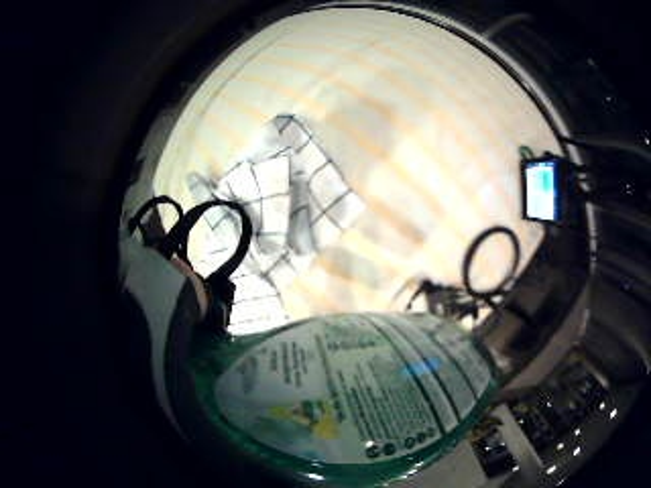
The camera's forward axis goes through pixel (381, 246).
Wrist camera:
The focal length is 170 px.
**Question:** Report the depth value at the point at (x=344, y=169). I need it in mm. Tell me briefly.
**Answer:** Estimated at 214 mm.

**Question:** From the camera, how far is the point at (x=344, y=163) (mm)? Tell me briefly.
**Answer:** Approximately 211 mm.

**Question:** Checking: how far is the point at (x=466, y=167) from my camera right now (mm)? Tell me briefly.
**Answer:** 218 mm or so.

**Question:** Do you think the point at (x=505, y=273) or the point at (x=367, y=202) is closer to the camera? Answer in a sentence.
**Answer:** The point at (x=367, y=202) sits closer.

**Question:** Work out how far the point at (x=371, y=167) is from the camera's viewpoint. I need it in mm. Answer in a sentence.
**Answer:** The camera is 216 mm from the point at (x=371, y=167).

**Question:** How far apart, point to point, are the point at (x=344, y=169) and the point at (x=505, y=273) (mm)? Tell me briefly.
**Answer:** Best guess: 344 mm.

